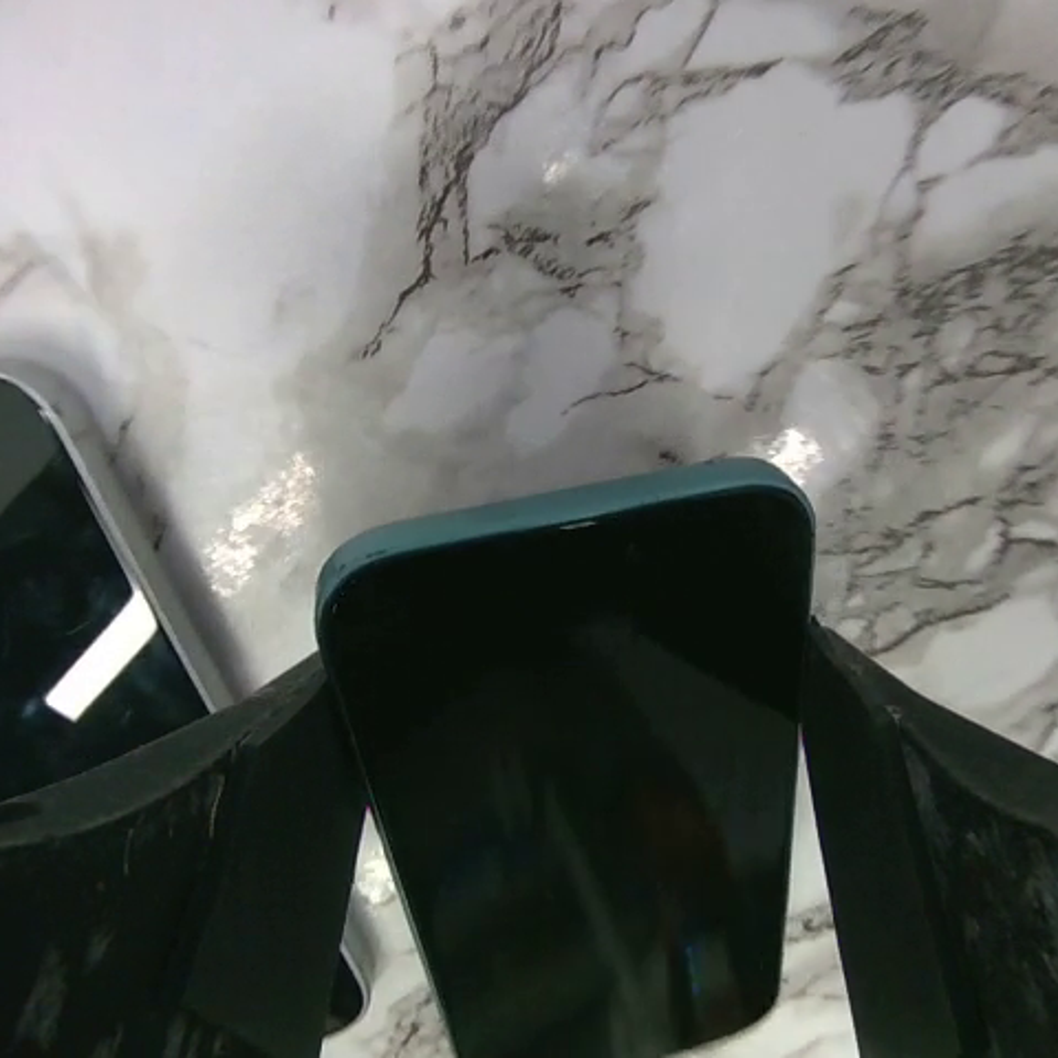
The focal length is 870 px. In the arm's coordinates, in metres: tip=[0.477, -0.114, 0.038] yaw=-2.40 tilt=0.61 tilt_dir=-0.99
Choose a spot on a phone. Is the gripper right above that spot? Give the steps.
Phone: at (578, 772)
Going straight down, the gripper lands at: (591, 648)
Offset right in the picture ≈ -0.003 m
Offset up in the picture ≈ -0.021 m
Picture right, in the arm's axes = (cos(yaw), sin(yaw)) = (cos(-2.40), sin(-2.40)) = (-0.737, -0.675)
Picture up, in the arm's axes = (-sin(yaw), cos(yaw)) = (0.675, -0.737)
Move = offset right * picture right + offset up * picture up = -0.003 * (-0.737, -0.675) + (-0.021) * (0.675, -0.737) = (-0.012, 0.018) m
Goal = tip + move = (0.477, -0.114) + (-0.012, 0.018) = (0.465, -0.096) m
Distance to move = sqrt((-0.012)^2 + 0.018^2) = 0.022 m
Lined up (within 0.02 m)? 0.022 >= 0.02, so no
